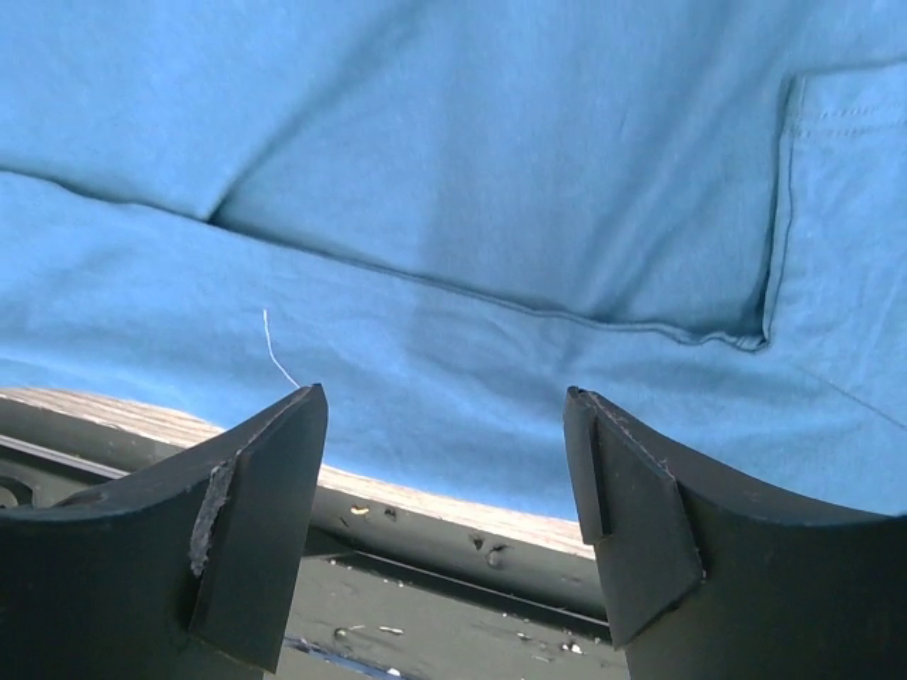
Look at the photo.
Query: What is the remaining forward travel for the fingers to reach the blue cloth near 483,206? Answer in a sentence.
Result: Only counting the approach direction, the blue cloth near 483,206 is forward of the fingertip plane by 9.9 cm.
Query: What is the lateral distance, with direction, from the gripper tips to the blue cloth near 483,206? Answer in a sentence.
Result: With respect to the gripper tips, the lateral displacement of the blue cloth near 483,206 is 1.4 cm to the right.
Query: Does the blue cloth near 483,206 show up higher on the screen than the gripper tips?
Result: Yes.
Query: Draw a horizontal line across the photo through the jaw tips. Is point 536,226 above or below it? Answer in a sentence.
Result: In the photo, point 536,226 is above the jaw tips.
